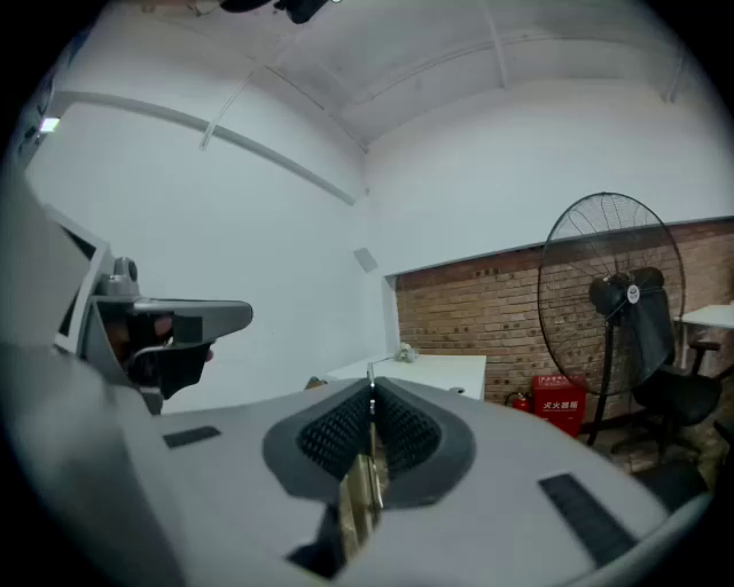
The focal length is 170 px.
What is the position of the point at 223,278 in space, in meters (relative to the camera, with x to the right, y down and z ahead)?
(-0.691, -0.066, 0.660)

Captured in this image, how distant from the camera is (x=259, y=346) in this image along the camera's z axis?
75.7 centimetres

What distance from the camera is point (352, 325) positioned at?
1.331 metres

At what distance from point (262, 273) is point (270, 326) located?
0.925 ft

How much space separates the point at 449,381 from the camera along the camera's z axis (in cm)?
68.4

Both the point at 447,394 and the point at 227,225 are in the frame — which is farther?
the point at 227,225

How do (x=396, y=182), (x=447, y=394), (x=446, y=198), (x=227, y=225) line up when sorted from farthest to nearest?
(x=396, y=182)
(x=446, y=198)
(x=227, y=225)
(x=447, y=394)

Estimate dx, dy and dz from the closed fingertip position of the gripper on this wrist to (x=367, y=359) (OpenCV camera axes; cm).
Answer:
(-2.1, 44.2, 111.4)

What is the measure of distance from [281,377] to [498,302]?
1.477m

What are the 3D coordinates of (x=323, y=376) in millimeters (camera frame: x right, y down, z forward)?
(-277, 495, 933)

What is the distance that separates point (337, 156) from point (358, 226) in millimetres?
743

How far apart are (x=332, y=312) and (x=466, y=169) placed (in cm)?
151.8

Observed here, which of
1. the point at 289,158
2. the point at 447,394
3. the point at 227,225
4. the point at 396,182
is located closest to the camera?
the point at 447,394

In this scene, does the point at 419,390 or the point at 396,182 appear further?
the point at 396,182

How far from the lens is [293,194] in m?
1.030

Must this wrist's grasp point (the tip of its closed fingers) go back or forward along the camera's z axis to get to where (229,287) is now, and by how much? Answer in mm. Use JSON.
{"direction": "forward", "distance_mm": 577}

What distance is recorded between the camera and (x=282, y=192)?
3.168ft

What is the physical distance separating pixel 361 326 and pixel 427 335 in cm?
55.4

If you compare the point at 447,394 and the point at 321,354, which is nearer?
the point at 447,394

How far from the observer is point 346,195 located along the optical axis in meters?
1.423

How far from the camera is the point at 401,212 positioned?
1427 mm

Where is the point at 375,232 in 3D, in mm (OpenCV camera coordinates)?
(40, -565, 1574)

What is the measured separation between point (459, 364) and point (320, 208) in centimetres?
143.0

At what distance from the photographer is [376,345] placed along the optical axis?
141.9 centimetres

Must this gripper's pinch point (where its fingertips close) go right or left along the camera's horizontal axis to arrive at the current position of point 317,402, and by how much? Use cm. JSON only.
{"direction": "left", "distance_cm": 1.8}

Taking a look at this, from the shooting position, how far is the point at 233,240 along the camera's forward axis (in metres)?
0.713

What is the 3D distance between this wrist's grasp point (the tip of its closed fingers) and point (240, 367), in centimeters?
87.5
